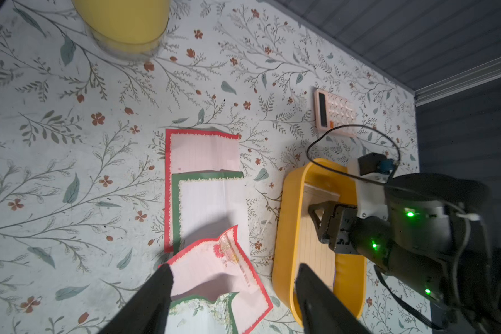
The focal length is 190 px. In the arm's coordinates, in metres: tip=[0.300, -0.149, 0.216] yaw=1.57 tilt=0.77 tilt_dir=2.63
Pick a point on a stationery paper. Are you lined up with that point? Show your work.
Stationery paper: at (208, 195)
Where the gripper would land if it went straight down: (174, 229)
Offset right in the picture ≈ 0.048 m
Offset up in the picture ≈ 0.045 m
Picture right, in the arm's axes = (cos(yaw), sin(yaw)) = (cos(1.57), sin(1.57)) = (0.001, 1.000)
Picture up, in the arm's axes = (-sin(yaw), cos(yaw)) = (-1.000, 0.001)
Move = offset right × picture right + offset up × picture up = 0.048 × (0.001, 1.000) + 0.045 × (-1.000, 0.001) = (-0.045, 0.048) m
New position = tip + move = (0.300, -0.149) + (-0.045, 0.048) = (0.255, -0.101) m
Distance to move = √((-0.045)² + 0.048²) = 0.066 m
Lined up (within 0.02 m)? 0.066 ≥ 0.02, so no
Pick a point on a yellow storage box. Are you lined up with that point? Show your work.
Yellow storage box: at (349, 283)
Where the gripper would land if it went straight down: (174, 229)
Offset right in the picture ≈ 0.300 m
Offset up in the picture ≈ -0.100 m
Picture right, in the arm's axes = (cos(yaw), sin(yaw)) = (cos(1.57), sin(1.57)) = (0.001, 1.000)
Picture up, in the arm's axes = (-sin(yaw), cos(yaw)) = (-1.000, 0.001)
Move = offset right × picture right + offset up × picture up = 0.300 × (0.001, 1.000) + (-0.100) × (-1.000, 0.001) = (0.100, 0.300) m
New position = tip + move = (0.300, -0.149) + (0.100, 0.300) = (0.400, 0.151) m
Distance to move = √(0.100² + 0.300²) = 0.316 m
Lined up (within 0.02 m)? 0.316 ≥ 0.02, so no
